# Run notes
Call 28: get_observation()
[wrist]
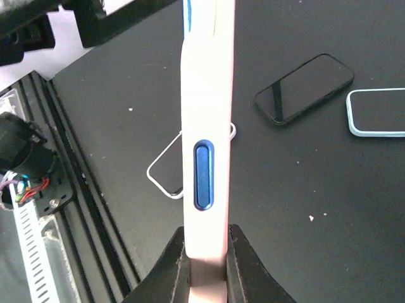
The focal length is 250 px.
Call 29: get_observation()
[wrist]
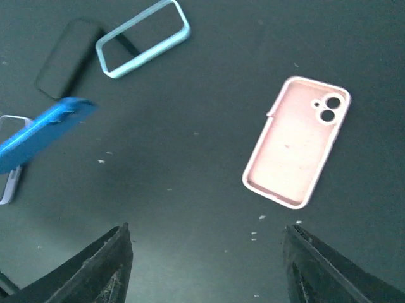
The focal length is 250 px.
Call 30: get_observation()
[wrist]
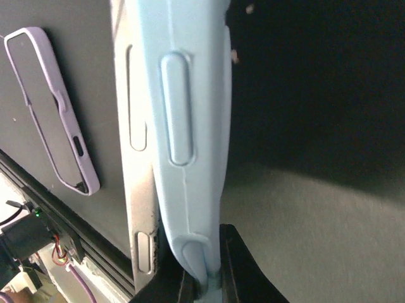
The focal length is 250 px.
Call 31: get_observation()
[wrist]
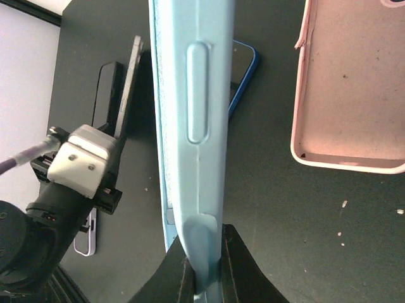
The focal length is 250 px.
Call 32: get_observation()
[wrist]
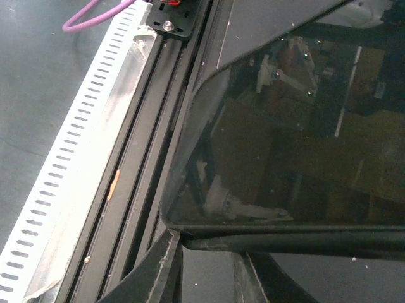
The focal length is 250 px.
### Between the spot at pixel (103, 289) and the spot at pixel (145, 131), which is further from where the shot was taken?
The spot at pixel (145, 131).

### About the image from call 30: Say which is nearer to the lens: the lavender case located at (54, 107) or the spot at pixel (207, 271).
Looks like the spot at pixel (207, 271).

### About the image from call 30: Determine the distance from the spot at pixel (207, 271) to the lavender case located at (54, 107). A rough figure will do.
Close to 0.20 m.

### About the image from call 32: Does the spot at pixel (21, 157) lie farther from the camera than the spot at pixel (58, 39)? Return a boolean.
false

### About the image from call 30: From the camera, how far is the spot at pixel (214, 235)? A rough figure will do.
Around 0.06 m.

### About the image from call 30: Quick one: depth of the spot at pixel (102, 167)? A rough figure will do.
It's roughly 0.22 m from the lens.

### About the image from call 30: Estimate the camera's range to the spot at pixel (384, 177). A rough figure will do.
It's 0.08 m away.

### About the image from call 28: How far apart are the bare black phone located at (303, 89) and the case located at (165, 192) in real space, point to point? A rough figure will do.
Close to 0.27 m.

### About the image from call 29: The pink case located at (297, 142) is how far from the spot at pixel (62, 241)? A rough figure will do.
It's about 0.36 m.

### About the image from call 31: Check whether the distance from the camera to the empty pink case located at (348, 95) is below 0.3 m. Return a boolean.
true

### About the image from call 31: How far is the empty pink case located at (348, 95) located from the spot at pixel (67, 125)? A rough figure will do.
Somewhere around 0.64 m.

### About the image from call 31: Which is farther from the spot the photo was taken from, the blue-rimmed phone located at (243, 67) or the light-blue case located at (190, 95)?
That would be the blue-rimmed phone.

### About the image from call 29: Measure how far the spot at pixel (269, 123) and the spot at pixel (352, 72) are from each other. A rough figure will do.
0.11 m

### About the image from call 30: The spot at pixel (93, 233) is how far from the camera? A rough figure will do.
The camera is 0.33 m from the spot at pixel (93, 233).

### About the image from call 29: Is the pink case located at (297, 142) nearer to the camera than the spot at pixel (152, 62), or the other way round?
The pink case located at (297, 142) is the nearer one.

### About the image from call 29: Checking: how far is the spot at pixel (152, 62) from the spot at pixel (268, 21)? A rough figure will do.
Somewhere around 0.18 m.

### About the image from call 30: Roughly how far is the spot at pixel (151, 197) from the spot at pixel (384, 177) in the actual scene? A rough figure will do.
Approximately 0.08 m.

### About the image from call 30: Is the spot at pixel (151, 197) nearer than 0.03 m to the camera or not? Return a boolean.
false

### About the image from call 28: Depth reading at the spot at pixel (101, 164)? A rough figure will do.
Depth: 0.44 m.

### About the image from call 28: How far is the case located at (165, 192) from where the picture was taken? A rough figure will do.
It's about 0.37 m away.

